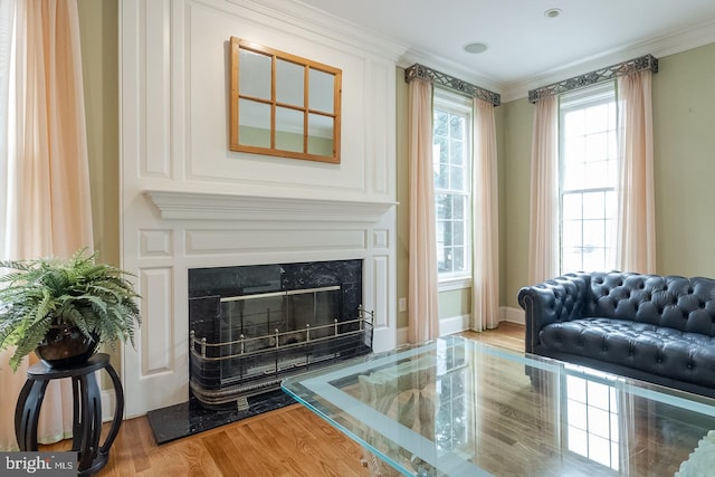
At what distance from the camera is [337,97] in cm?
311

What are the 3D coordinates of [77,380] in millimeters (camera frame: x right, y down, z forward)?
(-1377, 698, 1824)

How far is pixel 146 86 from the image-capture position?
232 centimetres

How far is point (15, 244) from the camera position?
1.92 m

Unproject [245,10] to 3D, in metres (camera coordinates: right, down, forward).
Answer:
(-0.81, -1.65, 2.68)

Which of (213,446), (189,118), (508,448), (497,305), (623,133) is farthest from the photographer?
(497,305)

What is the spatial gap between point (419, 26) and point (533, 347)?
2812 millimetres

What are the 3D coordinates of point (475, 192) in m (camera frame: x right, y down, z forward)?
(1.36, -0.53, 4.28)

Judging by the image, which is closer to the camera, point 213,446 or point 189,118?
point 213,446

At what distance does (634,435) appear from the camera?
1.29 meters

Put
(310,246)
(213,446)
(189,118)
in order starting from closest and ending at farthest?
1. (213,446)
2. (189,118)
3. (310,246)

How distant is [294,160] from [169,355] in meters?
1.64

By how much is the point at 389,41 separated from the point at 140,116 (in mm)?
2210

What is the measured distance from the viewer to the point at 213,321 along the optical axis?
255 centimetres

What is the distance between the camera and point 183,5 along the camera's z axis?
7.99ft

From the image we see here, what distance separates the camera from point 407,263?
3729mm

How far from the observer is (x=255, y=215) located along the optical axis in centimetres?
267

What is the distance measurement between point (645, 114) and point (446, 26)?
6.73ft

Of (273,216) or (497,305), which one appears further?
(497,305)

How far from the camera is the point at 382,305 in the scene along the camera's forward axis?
11.3 feet

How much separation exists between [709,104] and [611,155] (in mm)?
811

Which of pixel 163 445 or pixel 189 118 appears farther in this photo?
pixel 189 118

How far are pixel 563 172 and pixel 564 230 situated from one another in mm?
660
